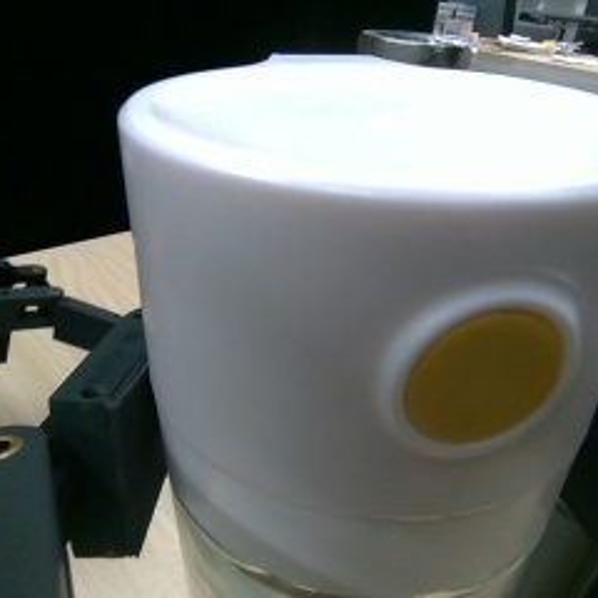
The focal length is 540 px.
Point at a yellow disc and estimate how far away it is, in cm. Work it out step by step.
Pixel: (487, 370)
Edge pixels: (407, 414), (561, 337)
Apparent span = √((561 - 407)² + (414 - 337)²) = 172 px
Physical span ≈ 1.7 cm
Distance from the camera = focal length · physical span / apparent span = 540 · 1.7 / 172 = 5.3 cm
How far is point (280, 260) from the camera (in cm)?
4.8
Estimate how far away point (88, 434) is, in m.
0.069
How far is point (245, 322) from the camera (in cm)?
5.3
